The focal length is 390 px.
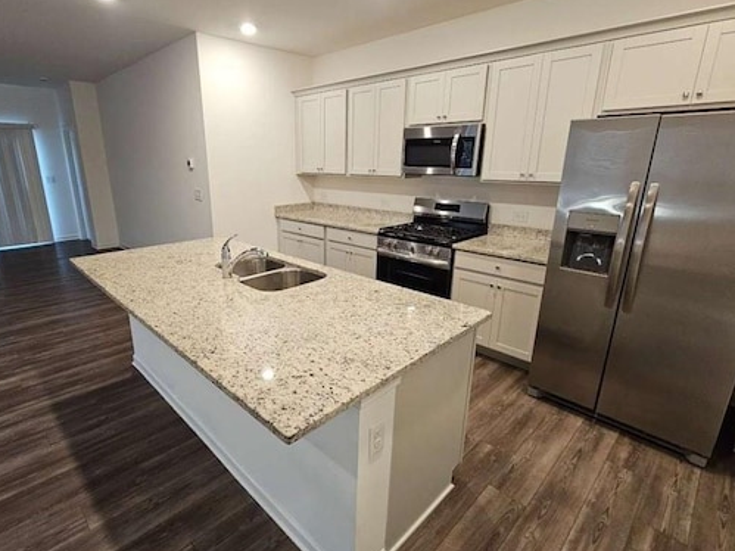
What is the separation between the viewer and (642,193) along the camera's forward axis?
6.83ft

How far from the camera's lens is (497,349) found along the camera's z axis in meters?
3.07

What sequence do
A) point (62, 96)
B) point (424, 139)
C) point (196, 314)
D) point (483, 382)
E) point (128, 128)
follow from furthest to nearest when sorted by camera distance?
point (62, 96), point (128, 128), point (424, 139), point (483, 382), point (196, 314)

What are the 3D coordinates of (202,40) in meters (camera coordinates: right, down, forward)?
(-1.55, -2.19, 3.53)

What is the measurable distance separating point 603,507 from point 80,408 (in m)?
2.91

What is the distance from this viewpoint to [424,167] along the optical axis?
11.4ft

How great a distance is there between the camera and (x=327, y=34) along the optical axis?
369 centimetres

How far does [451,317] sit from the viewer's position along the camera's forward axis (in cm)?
158

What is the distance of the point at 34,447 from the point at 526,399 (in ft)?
9.64

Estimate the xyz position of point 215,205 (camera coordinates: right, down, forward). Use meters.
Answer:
(-1.57, -0.72, 3.91)

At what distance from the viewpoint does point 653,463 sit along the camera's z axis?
219cm

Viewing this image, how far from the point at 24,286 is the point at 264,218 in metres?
3.12

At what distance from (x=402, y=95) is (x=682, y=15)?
1.88 meters

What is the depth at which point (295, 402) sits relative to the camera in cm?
99

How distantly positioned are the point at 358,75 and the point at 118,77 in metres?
3.41

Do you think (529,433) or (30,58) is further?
(30,58)

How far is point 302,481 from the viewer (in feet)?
4.87

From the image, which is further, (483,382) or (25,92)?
(25,92)

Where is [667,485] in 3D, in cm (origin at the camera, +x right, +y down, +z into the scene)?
(144, 102, 204)

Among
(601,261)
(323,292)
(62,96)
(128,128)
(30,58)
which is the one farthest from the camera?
(62,96)

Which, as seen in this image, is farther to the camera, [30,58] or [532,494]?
[30,58]

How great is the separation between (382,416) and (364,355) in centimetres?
20

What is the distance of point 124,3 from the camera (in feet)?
9.31
